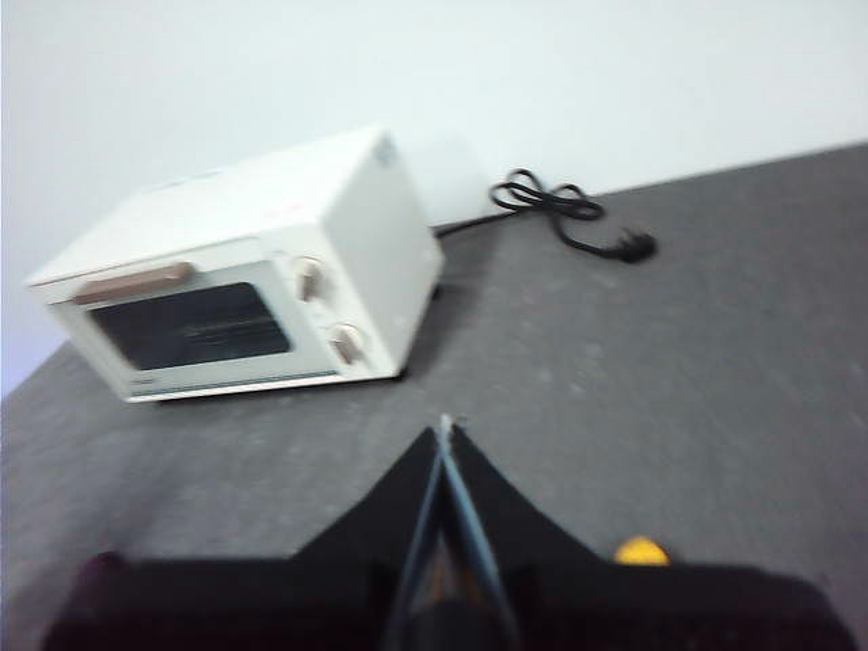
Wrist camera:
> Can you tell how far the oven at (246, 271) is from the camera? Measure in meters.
0.549 meters
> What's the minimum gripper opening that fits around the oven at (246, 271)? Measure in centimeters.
25.4 centimeters
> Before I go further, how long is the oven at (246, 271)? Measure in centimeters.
41.6 centimeters
